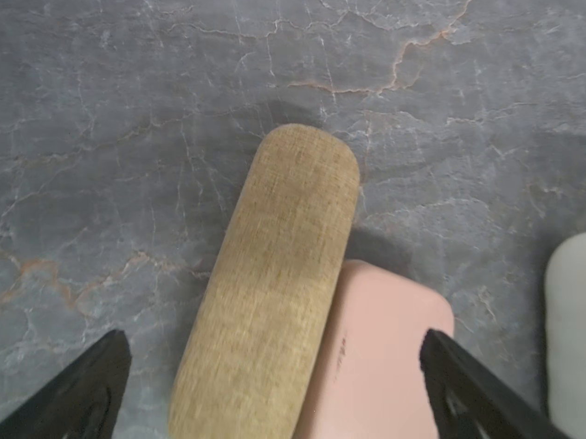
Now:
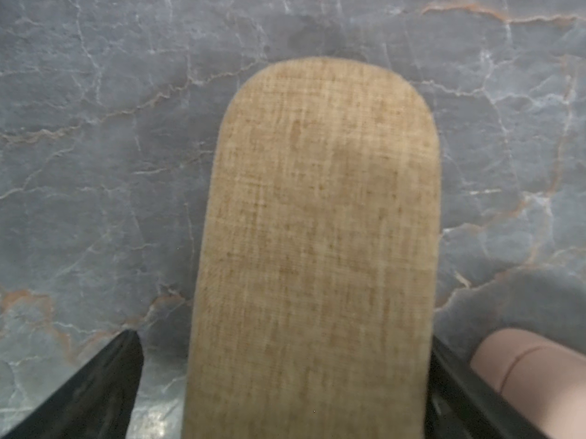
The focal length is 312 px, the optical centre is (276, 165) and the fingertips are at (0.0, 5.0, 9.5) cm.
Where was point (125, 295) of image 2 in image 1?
[109, 258]
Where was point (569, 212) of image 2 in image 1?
[373, 194]
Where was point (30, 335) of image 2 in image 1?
[41, 290]
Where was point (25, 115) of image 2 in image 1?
[41, 146]
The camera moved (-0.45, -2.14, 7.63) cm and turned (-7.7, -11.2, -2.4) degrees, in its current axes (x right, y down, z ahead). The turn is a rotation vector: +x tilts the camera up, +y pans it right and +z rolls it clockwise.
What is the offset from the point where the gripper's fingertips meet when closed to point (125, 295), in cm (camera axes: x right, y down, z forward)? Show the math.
Match in image 1: (109, 258)
Lens distortion: small
Corrected for the turn = (109, 258) rotated by (7.7, 11.2, 2.4) degrees = (182, 203)
Disparity in y = 203 − 295 = -92 px
Pixels from centre = 203 − 165 = 38 px
Depth = (focal length × move down − pixels from centre × move ahead) / disparity = (312 × (-2.14) − 38 × 7.63) / (-92) = (-667.68 − 289.94) / (-92) = -957.62 / (-92) = 10.4 cm
Right of the camera ≈ -5.1 cm
Down from the camera ≈ 4.1 cm
From the fingertips = (right, down, depth) − fingertips = (-5.1, 4.1, 10.4) − (0.0, 5.0, 9.5) = (-5.1, -0.9, 0.9) cm
Between the fingers? no
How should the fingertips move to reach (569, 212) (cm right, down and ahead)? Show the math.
Match in image 1: (373, 194)
Lens distortion: small
Corrected for the turn = (373, 194) rotated by (7.7, 11.2, 2.4) degrees = (444, 158)
Disparity in x = 444 − 569 = -125 px
Pixels from centre = 444 − 276 = 168 px
Depth = (focal length × move right − pixels from centre × move ahead) / disparity = (312 × (-0.45) − 168 × 7.63) / (-125) = (-140.4 − 1281.84) / (-125) = -1422.24 / (-125) = 11.4 cm
Right of the camera = (x − centre x) × depth / focal length = (569 − 276) × 11.4 / 312 = 10.7 cm
Down from the camera = (y − centre y) × depth / focal length = (212 − 165) × 11.4 / 312 = 1.7 cm
From the fingertips = (right, down, depth) − fingertips = (10.7, 1.7, 11.4) − (0.0, 5.0, 9.5) = (10.7, -3.3, 1.9) cm
Between the fingers? no
